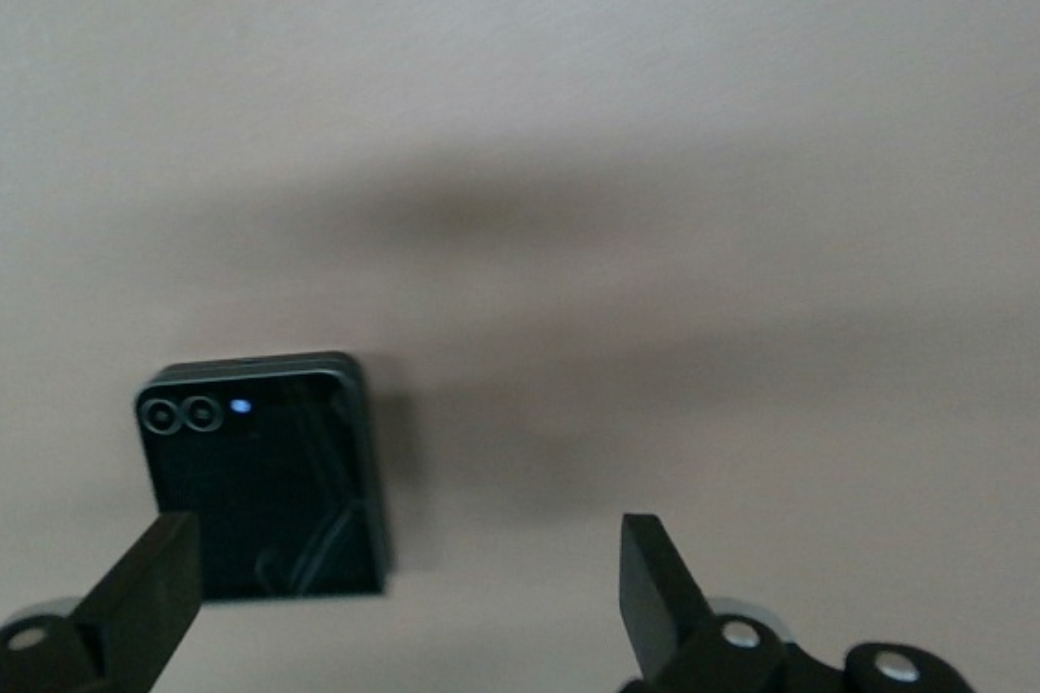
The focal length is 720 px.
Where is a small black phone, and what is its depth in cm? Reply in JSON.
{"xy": [255, 441], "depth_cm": 22.3}
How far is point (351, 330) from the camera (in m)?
0.227
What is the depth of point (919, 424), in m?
0.223
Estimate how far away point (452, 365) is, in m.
0.228
